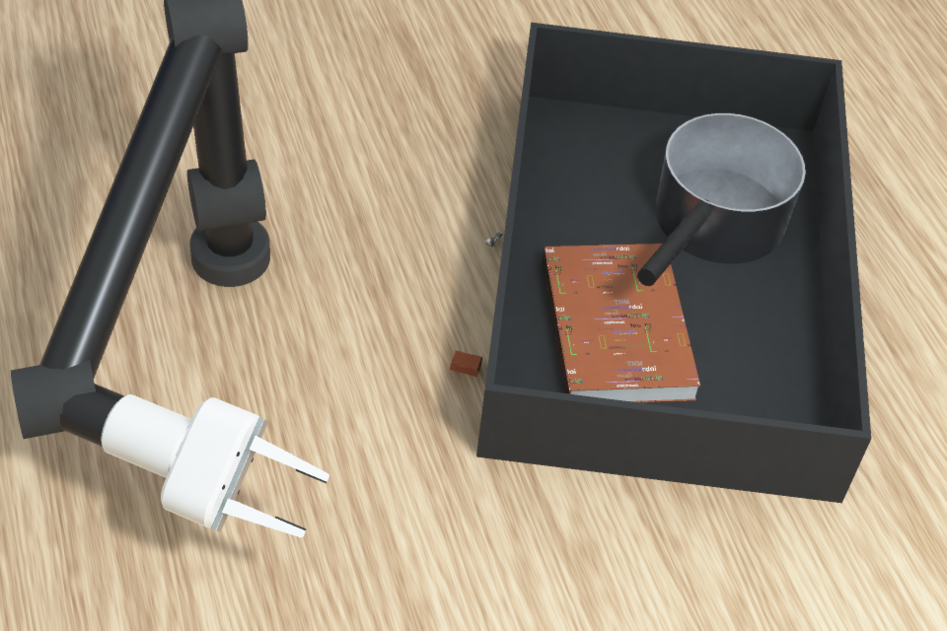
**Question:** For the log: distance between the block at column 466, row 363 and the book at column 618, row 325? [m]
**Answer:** A straight line from the block at column 466, row 363 to the book at column 618, row 325 would be 0.18 m long.

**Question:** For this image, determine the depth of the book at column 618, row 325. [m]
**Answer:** Along the camera's viewing axis, the book at column 618, row 325 is 1.78 m out.

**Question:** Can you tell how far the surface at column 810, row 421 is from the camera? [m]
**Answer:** The z-distance from the camera to the surface at column 810, row 421 is 1.75 m.

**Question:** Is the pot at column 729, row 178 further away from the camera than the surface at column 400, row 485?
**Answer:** Yes.

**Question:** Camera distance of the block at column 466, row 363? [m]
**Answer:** As far as I can tell, the block at column 466, row 363 is 1.75 m from the camera.

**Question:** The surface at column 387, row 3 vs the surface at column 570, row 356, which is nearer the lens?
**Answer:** Of the surface at column 387, row 3 and the surface at column 570, row 356, the shallower in depth is the surface at column 570, row 356.

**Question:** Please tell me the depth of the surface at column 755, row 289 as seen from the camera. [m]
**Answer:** The surface at column 755, row 289 sits 1.87 m from the camera.

